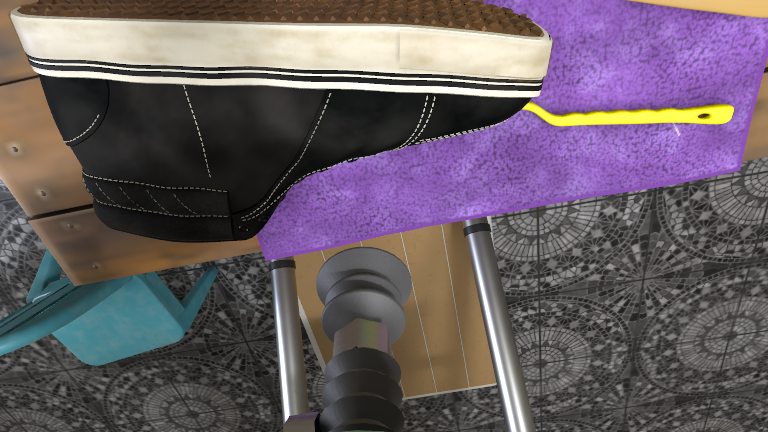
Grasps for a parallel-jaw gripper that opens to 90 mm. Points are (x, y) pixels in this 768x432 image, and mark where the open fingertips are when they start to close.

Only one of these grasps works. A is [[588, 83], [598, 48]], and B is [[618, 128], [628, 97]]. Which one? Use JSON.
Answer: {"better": "B", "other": "misses"}

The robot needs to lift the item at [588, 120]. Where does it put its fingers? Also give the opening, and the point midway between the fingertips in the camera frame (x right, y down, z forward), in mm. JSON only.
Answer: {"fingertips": [[617, 133], [630, 91]], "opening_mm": 32, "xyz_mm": [175, -75, 344]}

